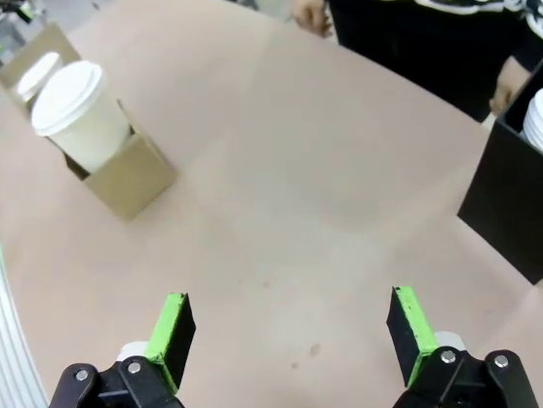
Which sits in front relative to the camera, point 448,358 or point 446,248? Reply in plain English.
Weighing point 448,358 against point 446,248 for camera distance, the nearer is point 448,358.
Tell me the distance between the camera and point 290,1. Reply in plain English.
Point 290,1 has a depth from the camera of 224.3 cm.
So how far away from us is point 105,154 in this picture? Reply in plain English.
The range from the camera to point 105,154 is 35.1 cm.
What is the Euclidean distance between point 335,125 and point 535,71? Reply in plain English.
Measured point to point, point 335,125 and point 535,71 are 23.8 cm apart.
Is point 143,268 more in the foreground than point 535,71?
No
Distance of point 335,125 from the lens? Reply in plain English.
The estimated depth of point 335,125 from the camera is 40.9 cm.
